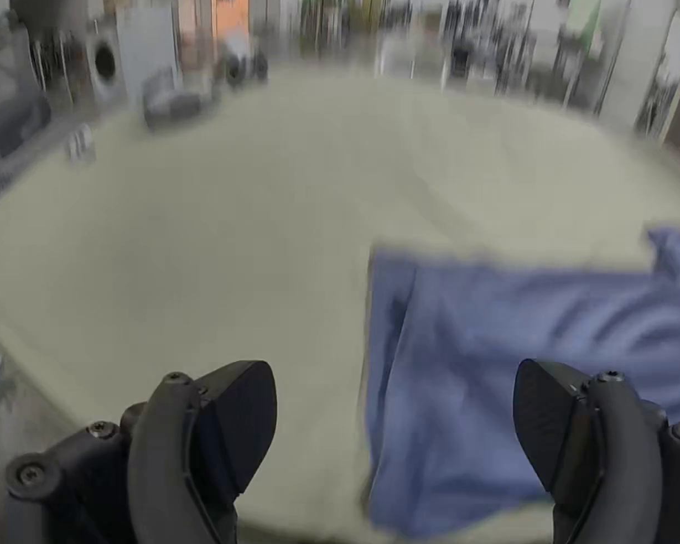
**Question:** Estimate how far from the lens point (487,51) is.
**Answer:** Roughly 116.0 inches from the viewpoint.

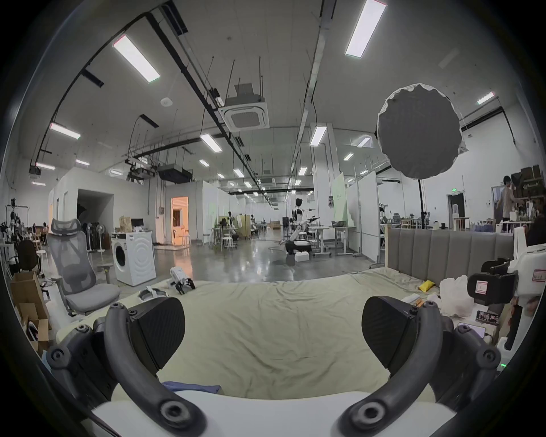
**Question:** Estimate how far from the lens point (288,141) is.
**Answer:** Roughly 276.2 inches from the viewpoint.

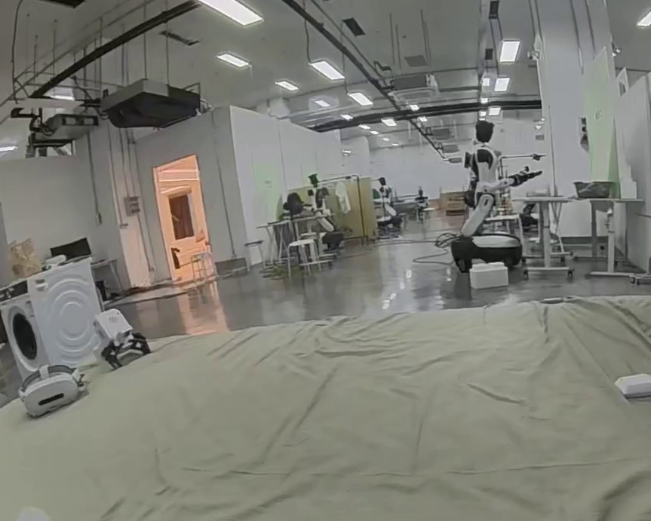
**Question:** Estimate how far from the lens point (384,291) is.
**Answer:** Roughly 160.7 inches from the viewpoint.

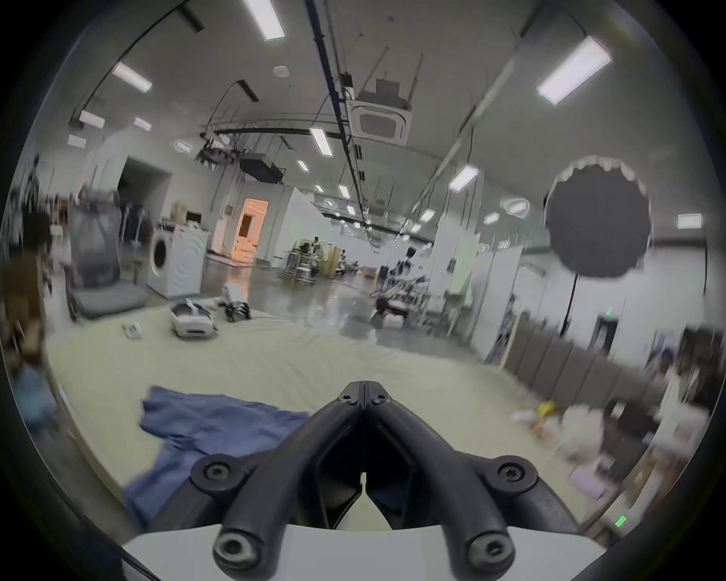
**Question:** Estimate how far from the lens point (244,378) is.
**Answer:** Roughly 21.7 inches from the viewpoint.

